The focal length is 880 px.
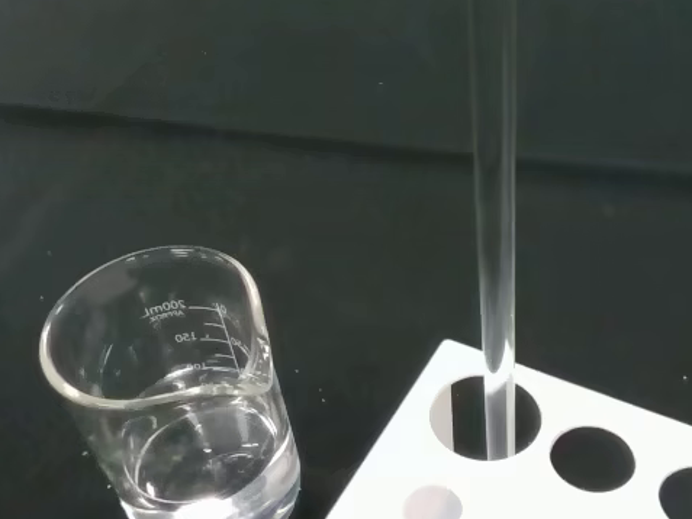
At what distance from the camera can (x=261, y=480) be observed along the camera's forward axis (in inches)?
11.98

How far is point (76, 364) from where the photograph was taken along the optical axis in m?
0.284

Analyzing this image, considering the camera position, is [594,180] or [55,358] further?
[594,180]

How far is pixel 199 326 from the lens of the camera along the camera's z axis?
12.63 inches

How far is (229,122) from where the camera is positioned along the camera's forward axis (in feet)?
1.730

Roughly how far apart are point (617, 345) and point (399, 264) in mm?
108

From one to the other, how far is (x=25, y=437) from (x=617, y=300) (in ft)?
0.858

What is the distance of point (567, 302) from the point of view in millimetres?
395

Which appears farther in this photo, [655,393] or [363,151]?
[363,151]

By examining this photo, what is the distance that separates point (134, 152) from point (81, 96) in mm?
78

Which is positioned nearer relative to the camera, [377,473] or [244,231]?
[377,473]

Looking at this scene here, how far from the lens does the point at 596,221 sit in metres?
0.431

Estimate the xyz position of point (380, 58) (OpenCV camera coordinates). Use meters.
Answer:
(0.022, -0.126, 0.560)

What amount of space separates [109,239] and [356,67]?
0.636 feet

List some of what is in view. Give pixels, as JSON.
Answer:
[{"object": "thin clear glass rod", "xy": [492, 190]}, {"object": "small clear glass beaker", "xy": [177, 408]}]

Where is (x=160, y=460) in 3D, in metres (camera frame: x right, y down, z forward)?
(-0.058, 0.063, 0.277)

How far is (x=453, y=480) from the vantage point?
231mm

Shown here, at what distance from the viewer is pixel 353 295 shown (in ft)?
1.355
